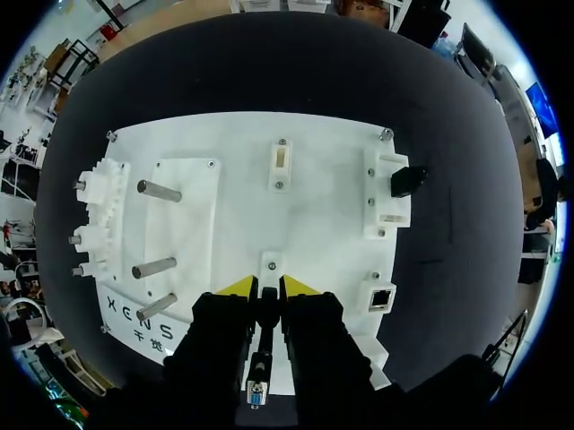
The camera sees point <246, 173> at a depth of 13.4cm.
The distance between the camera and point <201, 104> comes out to 15.0cm.
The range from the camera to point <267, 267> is 12.5cm.
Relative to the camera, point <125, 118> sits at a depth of 15.6cm.
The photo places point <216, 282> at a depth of 12.8cm.
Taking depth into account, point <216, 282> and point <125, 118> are 21.8cm apart.
